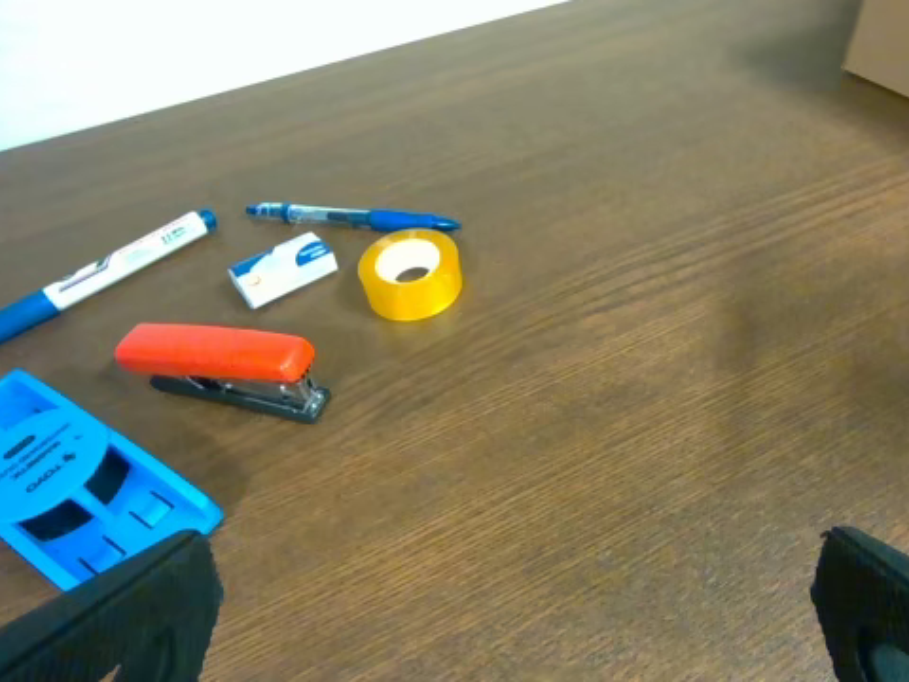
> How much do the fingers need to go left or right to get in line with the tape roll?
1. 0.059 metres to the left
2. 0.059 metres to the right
1
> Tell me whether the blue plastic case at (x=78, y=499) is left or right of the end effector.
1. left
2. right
1
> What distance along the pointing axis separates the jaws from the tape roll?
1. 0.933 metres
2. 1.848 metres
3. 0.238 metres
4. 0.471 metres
3
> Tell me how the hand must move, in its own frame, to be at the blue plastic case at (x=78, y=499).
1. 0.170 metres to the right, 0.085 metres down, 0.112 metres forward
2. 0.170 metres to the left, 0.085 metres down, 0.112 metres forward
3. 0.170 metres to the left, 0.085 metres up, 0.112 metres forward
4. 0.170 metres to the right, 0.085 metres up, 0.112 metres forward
2
